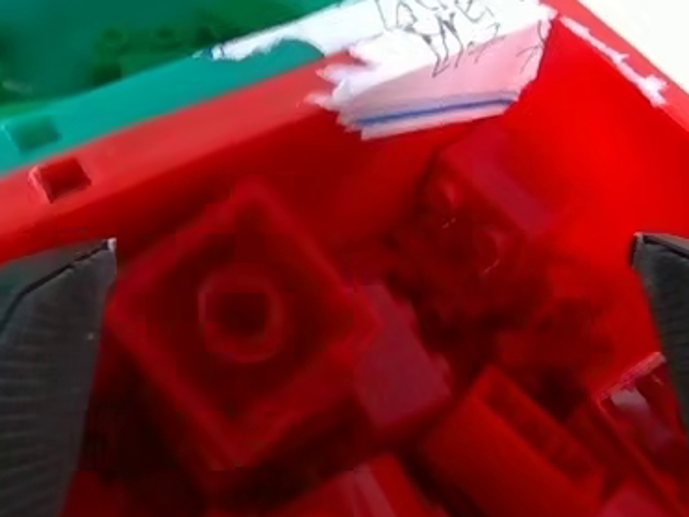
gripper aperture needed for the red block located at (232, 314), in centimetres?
~3.7 centimetres
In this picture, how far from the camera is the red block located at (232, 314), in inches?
~5.1 inches
